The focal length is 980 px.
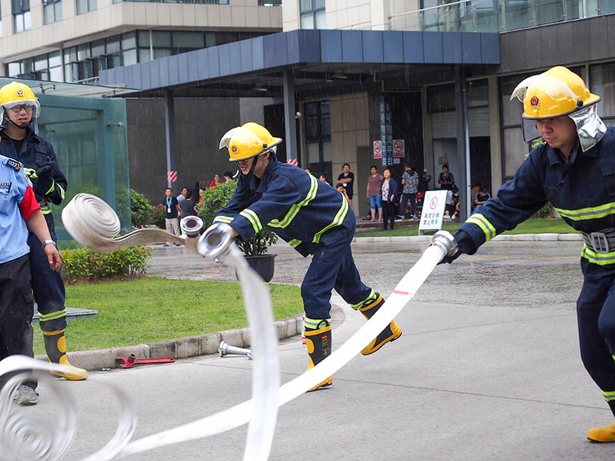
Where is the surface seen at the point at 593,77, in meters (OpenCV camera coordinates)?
(8.01, -4.28, 27.58)

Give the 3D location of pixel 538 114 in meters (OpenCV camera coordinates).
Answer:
(1.12, -0.56, 4.75)

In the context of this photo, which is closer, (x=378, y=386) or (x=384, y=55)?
(x=378, y=386)

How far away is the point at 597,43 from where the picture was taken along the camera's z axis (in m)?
25.7

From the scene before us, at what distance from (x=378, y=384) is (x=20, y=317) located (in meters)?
2.48

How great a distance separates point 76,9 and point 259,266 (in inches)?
1259

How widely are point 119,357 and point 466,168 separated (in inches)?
870

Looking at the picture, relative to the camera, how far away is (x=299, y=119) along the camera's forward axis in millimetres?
37553

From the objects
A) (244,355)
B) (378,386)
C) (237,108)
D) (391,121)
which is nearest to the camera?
(378,386)

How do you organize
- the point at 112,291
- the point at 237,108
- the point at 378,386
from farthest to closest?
1. the point at 237,108
2. the point at 112,291
3. the point at 378,386

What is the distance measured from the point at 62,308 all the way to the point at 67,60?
39108 mm

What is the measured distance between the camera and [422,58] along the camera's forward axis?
2740 cm

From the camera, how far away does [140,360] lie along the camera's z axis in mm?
8297

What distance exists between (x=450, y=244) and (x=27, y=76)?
1762 inches

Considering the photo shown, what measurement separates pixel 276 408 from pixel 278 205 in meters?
2.85

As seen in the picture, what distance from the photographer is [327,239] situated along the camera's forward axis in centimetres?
688

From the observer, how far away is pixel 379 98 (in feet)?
110

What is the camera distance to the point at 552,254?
55.4 ft

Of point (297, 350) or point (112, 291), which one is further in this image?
point (112, 291)

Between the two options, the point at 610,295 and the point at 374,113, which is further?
the point at 374,113

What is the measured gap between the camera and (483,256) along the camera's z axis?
57.2 ft

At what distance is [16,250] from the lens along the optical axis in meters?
6.23

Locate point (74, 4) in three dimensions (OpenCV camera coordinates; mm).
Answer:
(-10075, -9786, 42172)
